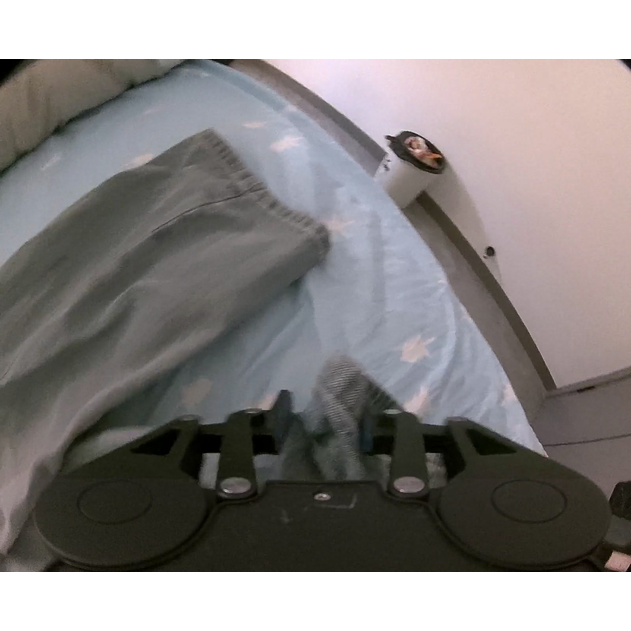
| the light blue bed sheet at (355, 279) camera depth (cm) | 25.4 |
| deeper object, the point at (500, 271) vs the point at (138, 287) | point at (500, 271) |
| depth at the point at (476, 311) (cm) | 104.5 |
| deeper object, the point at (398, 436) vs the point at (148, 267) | point at (148, 267) |
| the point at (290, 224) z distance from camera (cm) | 24.5 |
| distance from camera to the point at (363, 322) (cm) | 24.2 |
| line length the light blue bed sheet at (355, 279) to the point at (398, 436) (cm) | 18.6 |
